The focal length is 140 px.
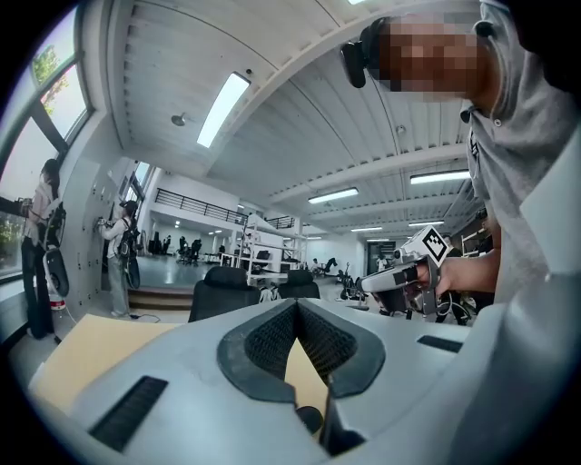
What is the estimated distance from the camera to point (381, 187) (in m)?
2.764

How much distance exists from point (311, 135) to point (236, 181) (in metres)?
2.190

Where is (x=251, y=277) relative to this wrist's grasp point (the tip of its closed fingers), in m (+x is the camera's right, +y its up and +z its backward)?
(-0.930, -0.936, -2.707)

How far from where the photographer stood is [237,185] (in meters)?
3.286

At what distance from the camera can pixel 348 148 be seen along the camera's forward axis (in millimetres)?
1885

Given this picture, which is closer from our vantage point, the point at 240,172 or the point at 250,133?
the point at 250,133

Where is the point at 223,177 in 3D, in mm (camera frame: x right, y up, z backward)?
(-1682, 1312, -2973)

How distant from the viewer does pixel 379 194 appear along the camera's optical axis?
3079 millimetres

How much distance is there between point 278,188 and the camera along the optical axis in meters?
3.424

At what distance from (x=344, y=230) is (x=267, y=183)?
113.44 inches

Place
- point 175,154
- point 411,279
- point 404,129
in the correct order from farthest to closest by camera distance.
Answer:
1. point 175,154
2. point 404,129
3. point 411,279

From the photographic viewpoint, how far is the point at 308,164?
2.419m

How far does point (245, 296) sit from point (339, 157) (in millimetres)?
2409

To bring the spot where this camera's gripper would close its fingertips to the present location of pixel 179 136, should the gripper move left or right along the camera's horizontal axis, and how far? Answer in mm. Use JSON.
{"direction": "left", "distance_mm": 1935}

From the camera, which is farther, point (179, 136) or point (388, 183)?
point (388, 183)

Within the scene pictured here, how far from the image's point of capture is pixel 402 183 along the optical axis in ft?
8.035

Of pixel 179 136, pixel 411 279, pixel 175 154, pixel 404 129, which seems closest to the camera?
pixel 411 279

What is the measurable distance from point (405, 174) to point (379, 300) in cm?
307.9

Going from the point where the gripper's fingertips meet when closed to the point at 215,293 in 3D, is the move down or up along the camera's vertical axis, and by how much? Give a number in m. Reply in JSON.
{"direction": "down", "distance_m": 0.405}

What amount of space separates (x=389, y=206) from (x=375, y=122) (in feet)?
8.908

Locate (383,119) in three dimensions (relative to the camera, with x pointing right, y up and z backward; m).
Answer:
(1.137, 1.426, -1.256)

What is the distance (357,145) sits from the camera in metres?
1.797

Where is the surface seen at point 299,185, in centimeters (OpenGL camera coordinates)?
(13.2, 110.6, -318.0)

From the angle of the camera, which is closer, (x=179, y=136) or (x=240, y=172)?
(x=179, y=136)

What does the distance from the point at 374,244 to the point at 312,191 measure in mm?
3101

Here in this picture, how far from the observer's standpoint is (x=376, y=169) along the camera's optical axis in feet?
6.640

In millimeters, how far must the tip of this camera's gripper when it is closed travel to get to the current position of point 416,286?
246
